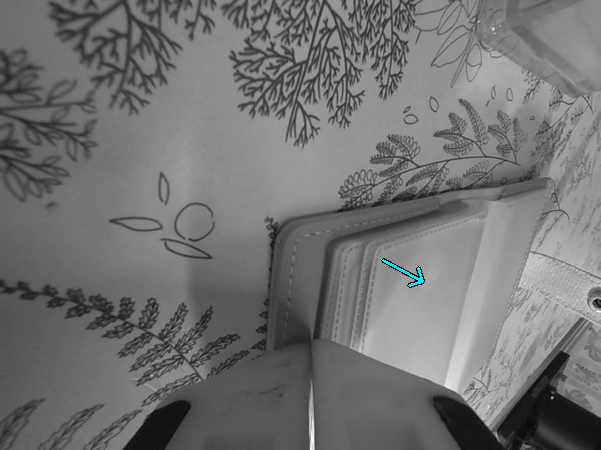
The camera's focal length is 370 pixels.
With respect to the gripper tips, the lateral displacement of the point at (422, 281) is 33 millimetres right.
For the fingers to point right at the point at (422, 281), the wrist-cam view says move up.
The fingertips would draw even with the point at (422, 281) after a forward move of 20 millimetres.
